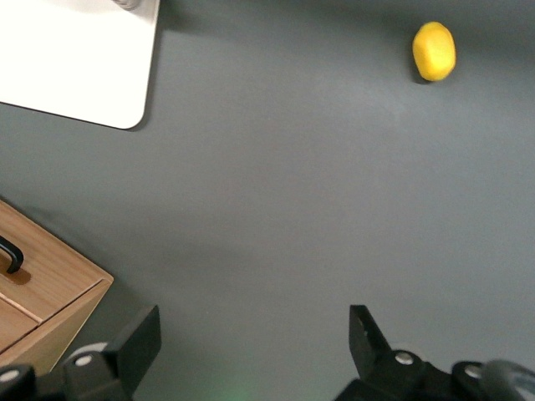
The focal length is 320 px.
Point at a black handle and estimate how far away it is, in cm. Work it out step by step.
Position in the image: (16, 256)
Endpoints: (8, 241), (17, 271)
Size in the image = sqrt((17 - 8)**2 + (271 - 241)**2) = 31 px
Physical size ~ 4.3 cm
Distance = focal length * physical size / size in the image = 320 * 4.3 / 31 = 44.4 cm
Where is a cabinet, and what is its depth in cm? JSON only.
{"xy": [41, 291], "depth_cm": 45.9}
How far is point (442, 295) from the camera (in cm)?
58.5
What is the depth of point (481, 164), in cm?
53.8
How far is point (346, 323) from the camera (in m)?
0.60
